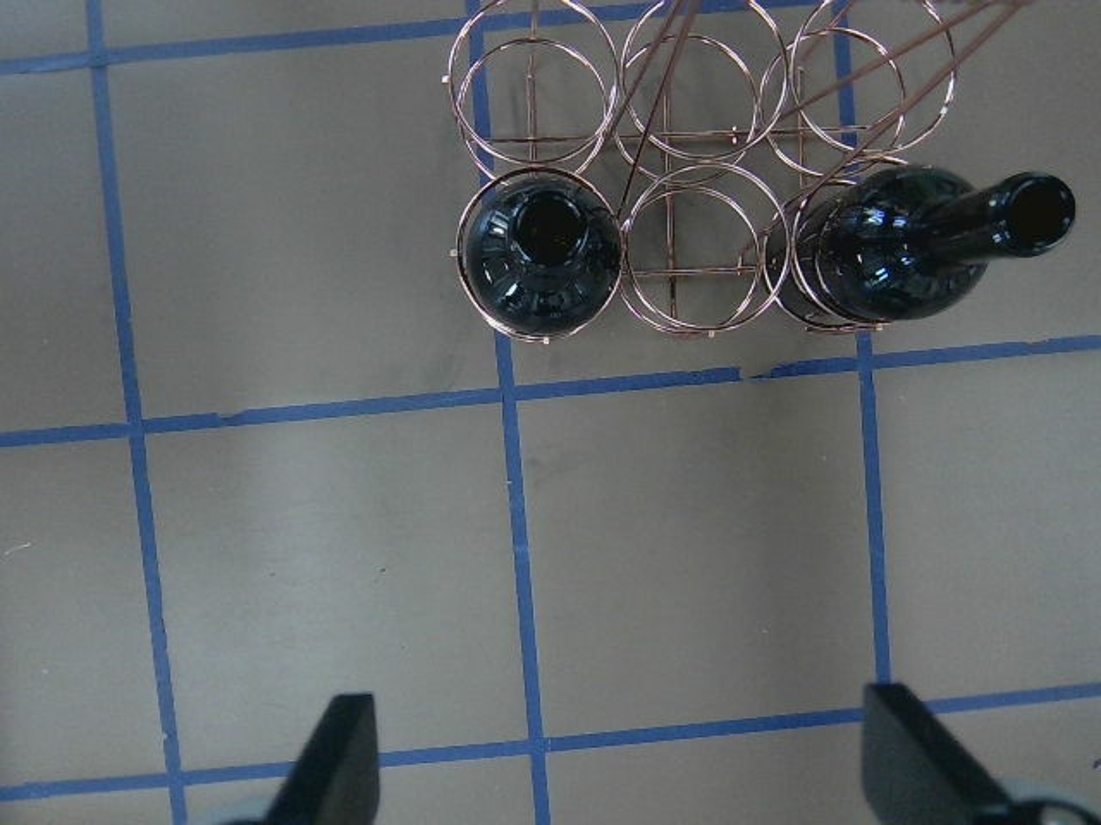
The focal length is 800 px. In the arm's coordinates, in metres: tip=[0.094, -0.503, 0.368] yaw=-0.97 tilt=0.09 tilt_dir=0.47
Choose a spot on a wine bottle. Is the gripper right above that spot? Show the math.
Wine bottle: pixel (900, 244)
Where the gripper would land: (568, 498)
Error right in the picture ≈ 0.144 m
Error up in the picture ≈ 0.128 m
Picture right, in the arm's axes = (cos(yaw), sin(yaw)) = (cos(-0.97), sin(-0.97)) = (0.565, -0.825)
Picture up, in the arm's axes = (-sin(yaw), cos(yaw)) = (0.825, 0.565)
Move = error right · picture right + error up · picture up = 0.144 · (0.565, -0.825) + 0.128 · (0.825, 0.565) = (0.187, -0.046) m
Goal = tip + move = (0.094, -0.503) + (0.187, -0.046) = (0.281, -0.549) m
Distance to move = √(0.187² + (-0.046)²) = 0.193 m
Lined up (within 0.02 m)? 0.193 ≥ 0.02, so no
